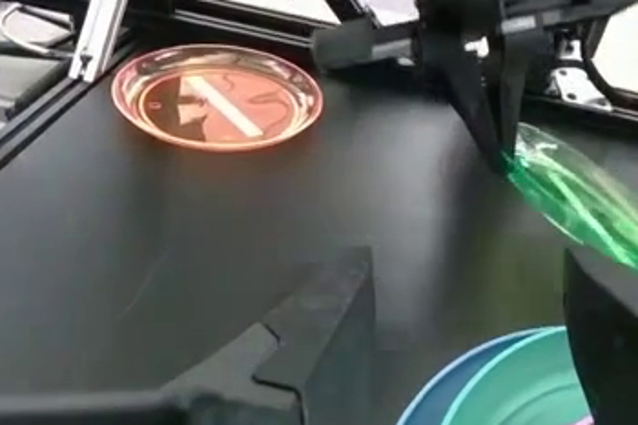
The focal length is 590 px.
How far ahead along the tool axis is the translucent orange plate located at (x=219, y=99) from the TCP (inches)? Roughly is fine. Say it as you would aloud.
Fourteen inches.
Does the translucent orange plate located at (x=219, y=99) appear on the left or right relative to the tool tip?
Left.
